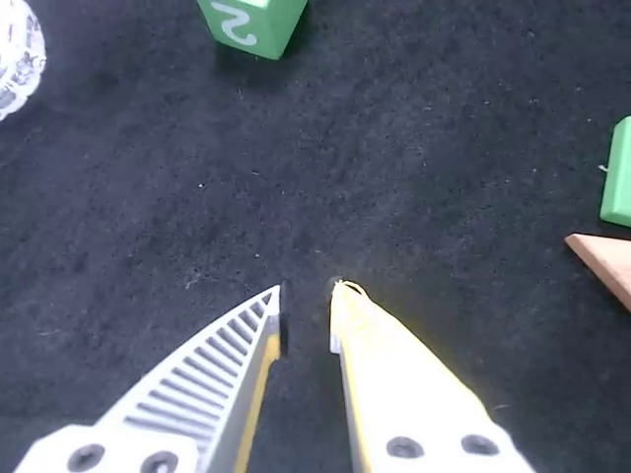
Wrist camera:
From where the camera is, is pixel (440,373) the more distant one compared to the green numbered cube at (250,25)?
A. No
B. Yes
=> A
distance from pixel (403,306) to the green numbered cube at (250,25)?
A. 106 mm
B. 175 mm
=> A
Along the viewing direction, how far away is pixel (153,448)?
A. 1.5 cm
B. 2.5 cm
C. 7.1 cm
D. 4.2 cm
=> C
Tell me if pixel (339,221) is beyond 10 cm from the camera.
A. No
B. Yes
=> B
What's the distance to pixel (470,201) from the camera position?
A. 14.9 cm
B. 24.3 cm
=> A
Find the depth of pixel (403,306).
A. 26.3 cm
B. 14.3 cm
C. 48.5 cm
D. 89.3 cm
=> B
